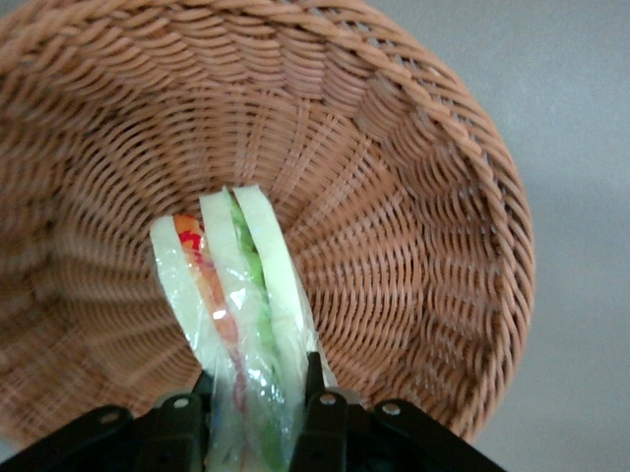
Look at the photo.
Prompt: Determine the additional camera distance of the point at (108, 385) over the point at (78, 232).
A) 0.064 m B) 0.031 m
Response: B) 0.031 m

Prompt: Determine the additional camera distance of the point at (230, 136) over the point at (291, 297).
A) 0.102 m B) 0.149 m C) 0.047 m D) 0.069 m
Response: C) 0.047 m

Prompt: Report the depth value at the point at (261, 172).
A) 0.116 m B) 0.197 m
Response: B) 0.197 m

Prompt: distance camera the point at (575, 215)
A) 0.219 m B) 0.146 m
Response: A) 0.219 m

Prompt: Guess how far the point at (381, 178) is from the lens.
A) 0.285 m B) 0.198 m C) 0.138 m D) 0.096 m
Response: B) 0.198 m

